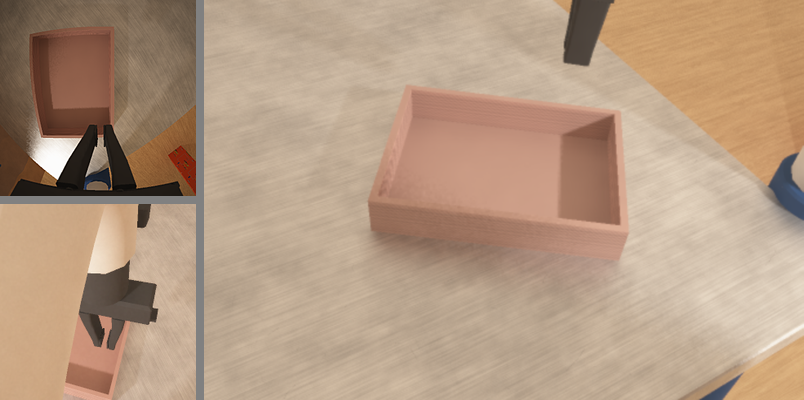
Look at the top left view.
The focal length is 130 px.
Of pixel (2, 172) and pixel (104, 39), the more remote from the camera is pixel (2, 172).
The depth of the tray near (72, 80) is 0.263 metres.
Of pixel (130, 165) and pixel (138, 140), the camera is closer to pixel (138, 140).
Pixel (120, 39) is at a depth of 0.245 metres.
